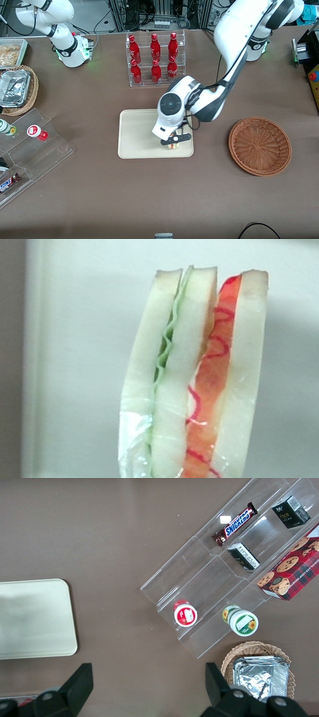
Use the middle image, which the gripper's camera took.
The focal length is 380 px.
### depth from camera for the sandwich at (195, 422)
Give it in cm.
approx. 12.5 centimetres

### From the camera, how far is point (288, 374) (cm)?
approx. 24.2 centimetres

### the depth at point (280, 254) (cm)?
approx. 22.5 centimetres

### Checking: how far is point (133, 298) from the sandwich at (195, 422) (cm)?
approx. 14.0 centimetres

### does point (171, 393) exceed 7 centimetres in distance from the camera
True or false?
true

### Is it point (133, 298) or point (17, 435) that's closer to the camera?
point (133, 298)

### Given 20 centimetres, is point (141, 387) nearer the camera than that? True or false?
true

